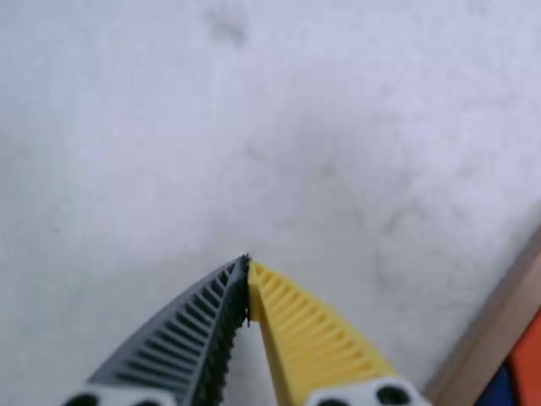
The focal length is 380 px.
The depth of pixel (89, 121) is 14.3 centimetres.
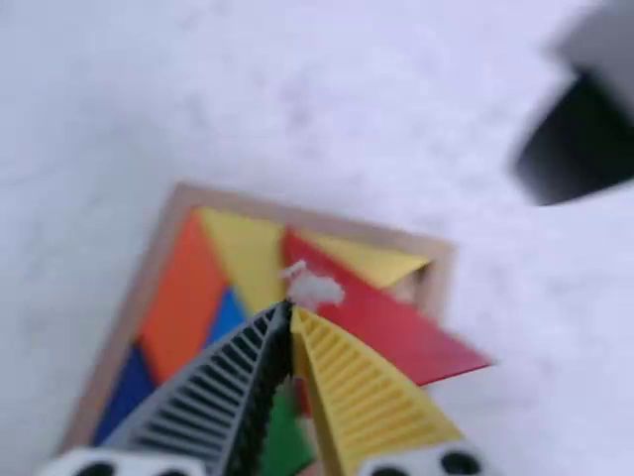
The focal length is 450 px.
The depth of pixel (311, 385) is 10.1 centimetres.
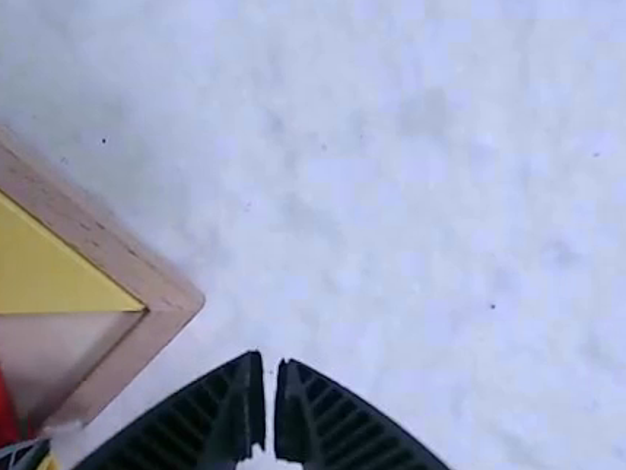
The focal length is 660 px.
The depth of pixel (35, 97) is 15.7 centimetres.
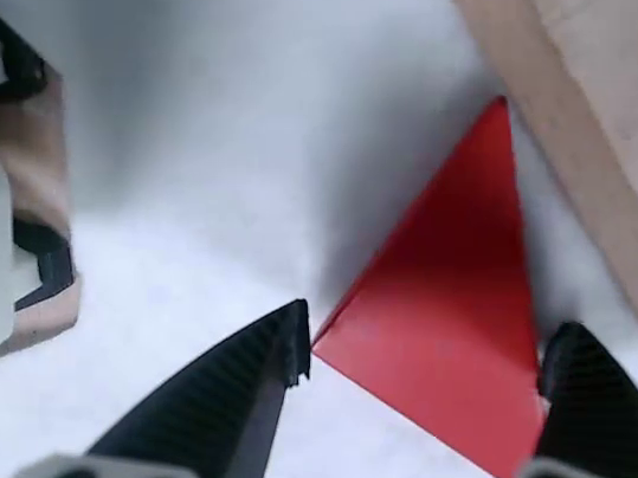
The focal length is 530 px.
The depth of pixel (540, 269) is 11.1 centimetres.
